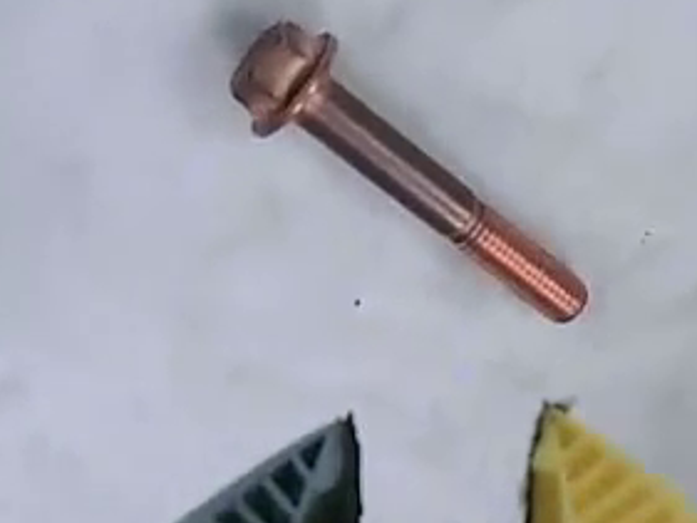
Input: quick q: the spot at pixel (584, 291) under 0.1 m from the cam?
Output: Nope.
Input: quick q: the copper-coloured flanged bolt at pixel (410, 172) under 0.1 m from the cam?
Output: Nope.
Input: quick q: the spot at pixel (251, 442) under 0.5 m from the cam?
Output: Yep.
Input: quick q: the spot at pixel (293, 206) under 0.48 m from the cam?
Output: Yep.
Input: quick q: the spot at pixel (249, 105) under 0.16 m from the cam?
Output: Nope.
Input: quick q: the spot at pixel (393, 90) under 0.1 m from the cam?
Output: Nope.
